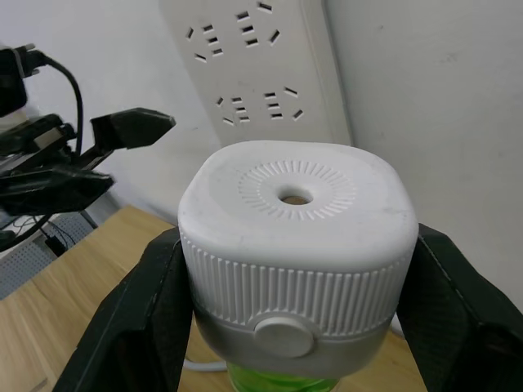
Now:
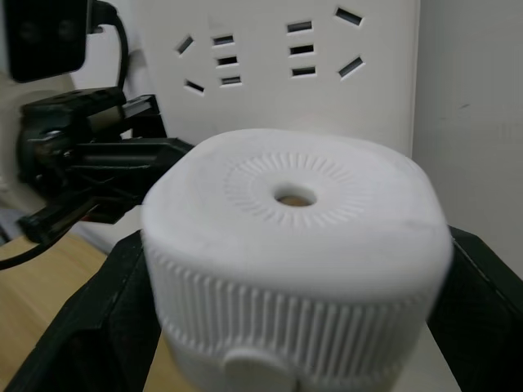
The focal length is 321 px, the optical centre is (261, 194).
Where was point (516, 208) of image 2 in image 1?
[441, 99]
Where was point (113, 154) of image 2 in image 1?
moved
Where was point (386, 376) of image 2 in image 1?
on the gripper
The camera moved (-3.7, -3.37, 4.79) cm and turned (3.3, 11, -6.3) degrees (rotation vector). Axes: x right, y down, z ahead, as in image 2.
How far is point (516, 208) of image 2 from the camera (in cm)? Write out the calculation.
Match in image 1: (441, 99)
Lens distortion: small
Without the rotation = (441, 99) rotated by (-3.3, -11, 6.3) degrees = (373, 141)
Disparity in x = 373 - 516 = -143 px
Pixels from centre = 373 - 261 = 112 px
Depth = (focal length · move right - pixels from centre · move ahead) / disparity = (321 · (-3.7) - 112 · 4.79) / (-143) = (-1187.7 - 536.48) / (-143) = -1724.18 / (-143) = 12.1 cm
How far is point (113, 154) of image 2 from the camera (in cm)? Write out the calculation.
Match in image 1: it moved, so can't triangulate
Depth ≈ 12.3 cm
